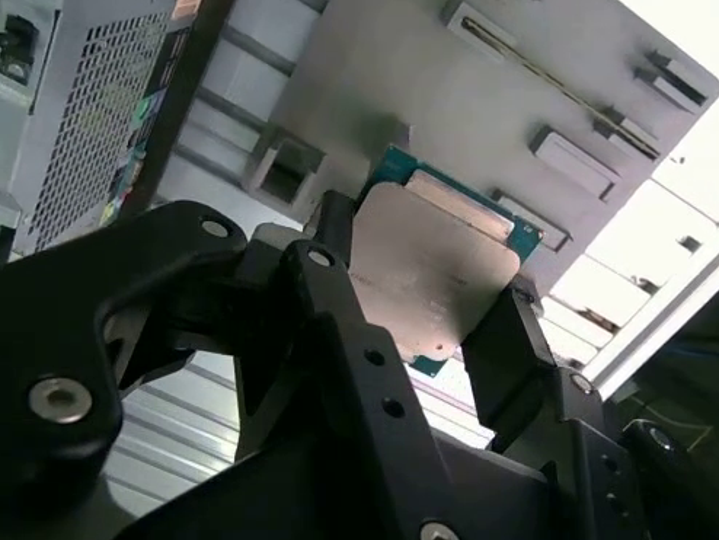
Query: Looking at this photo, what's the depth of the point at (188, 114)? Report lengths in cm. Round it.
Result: 35 cm
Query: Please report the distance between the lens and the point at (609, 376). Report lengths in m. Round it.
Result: 0.43 m
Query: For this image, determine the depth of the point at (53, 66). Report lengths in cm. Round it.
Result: 19 cm
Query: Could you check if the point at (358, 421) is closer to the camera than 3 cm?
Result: no
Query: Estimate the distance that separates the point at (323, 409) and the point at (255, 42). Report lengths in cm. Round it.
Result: 30 cm
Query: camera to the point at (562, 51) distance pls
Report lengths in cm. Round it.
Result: 32 cm
